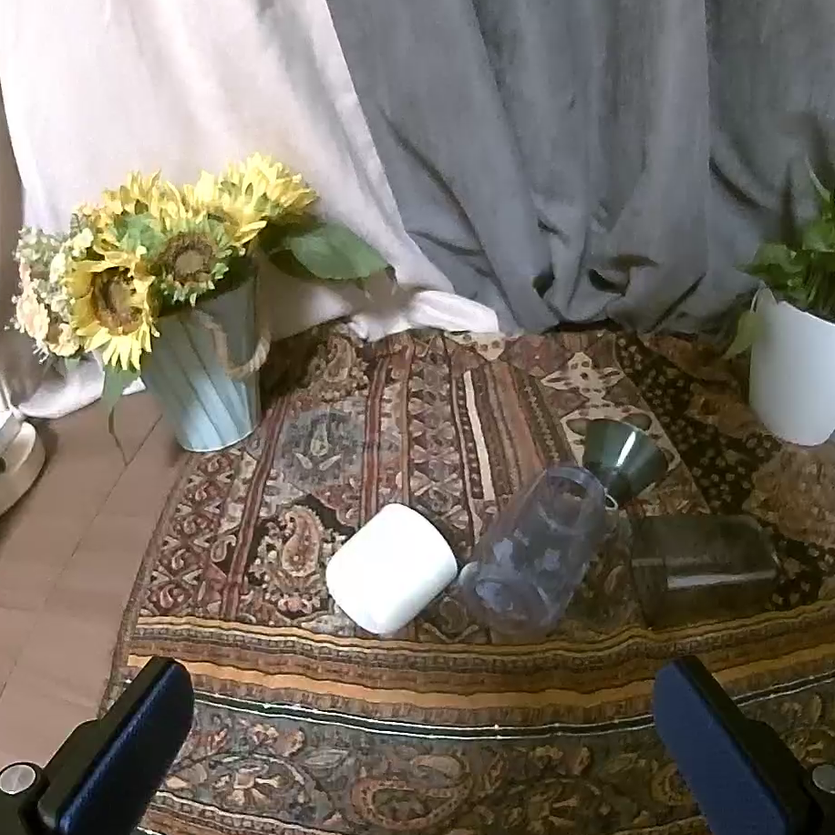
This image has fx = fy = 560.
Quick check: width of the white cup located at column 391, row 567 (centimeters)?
7.9cm.

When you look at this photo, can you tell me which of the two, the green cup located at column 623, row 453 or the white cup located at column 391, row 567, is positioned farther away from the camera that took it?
The green cup.

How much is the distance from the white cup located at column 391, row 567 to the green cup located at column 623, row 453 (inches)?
8.1in.

